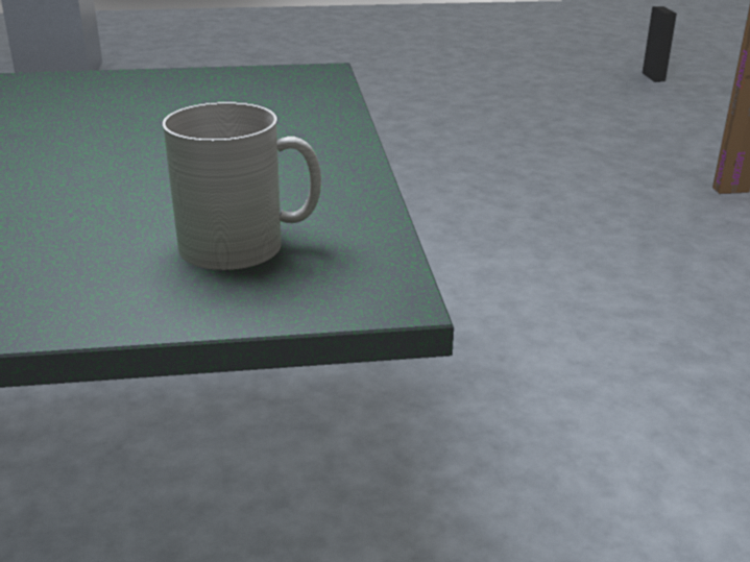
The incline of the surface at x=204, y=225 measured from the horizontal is 89 degrees.
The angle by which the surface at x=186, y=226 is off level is 89 degrees.
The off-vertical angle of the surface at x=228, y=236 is 1 degree.
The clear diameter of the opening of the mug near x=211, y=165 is 0.09m.
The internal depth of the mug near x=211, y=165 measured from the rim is 0.11m.
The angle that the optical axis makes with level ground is 29 degrees.
